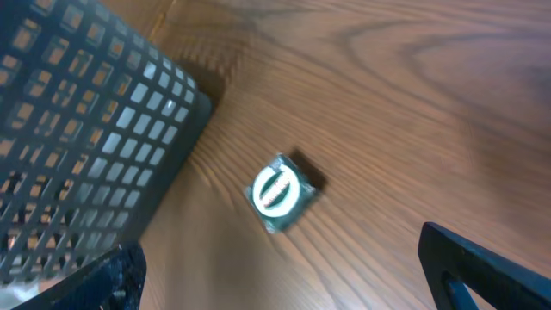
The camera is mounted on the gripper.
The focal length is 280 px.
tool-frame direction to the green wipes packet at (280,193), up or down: down
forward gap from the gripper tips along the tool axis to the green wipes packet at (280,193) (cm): 18
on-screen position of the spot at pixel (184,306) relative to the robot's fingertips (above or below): below
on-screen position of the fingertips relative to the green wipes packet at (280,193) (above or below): below
